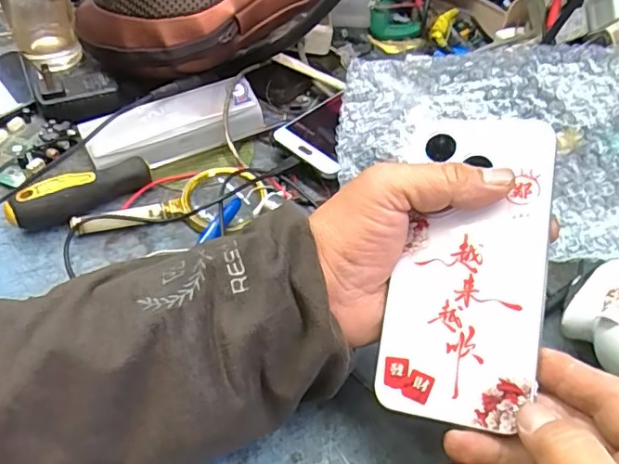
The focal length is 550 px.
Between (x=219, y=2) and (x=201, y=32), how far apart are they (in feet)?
0.10

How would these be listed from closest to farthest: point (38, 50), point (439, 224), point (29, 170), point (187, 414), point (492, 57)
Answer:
point (187, 414) < point (439, 224) < point (492, 57) < point (29, 170) < point (38, 50)

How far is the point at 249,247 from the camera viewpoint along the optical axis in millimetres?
276

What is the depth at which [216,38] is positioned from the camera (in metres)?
0.48

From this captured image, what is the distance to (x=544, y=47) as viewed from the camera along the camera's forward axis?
400 millimetres

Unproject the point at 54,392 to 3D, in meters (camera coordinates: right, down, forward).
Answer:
(-0.119, 0.075, 0.256)

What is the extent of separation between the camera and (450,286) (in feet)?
0.93

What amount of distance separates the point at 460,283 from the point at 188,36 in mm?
330

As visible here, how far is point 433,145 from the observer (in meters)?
0.31

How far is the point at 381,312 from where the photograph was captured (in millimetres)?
293

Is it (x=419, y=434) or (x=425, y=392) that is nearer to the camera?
(x=425, y=392)

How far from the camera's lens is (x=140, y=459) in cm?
27.3

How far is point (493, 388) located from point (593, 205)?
196 mm

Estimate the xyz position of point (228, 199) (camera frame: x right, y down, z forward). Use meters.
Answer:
(-0.064, -0.026, 0.430)

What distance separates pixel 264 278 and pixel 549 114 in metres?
0.25

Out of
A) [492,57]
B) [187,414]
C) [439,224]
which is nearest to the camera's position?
[187,414]

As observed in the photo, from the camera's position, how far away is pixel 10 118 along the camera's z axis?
497 millimetres

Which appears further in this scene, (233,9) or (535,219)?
(233,9)

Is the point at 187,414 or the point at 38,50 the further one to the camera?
the point at 38,50

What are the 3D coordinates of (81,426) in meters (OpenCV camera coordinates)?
(-0.108, 0.092, 0.259)

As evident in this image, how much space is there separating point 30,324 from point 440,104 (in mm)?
305

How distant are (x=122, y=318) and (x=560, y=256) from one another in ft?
0.97

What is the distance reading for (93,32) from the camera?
52.5 cm
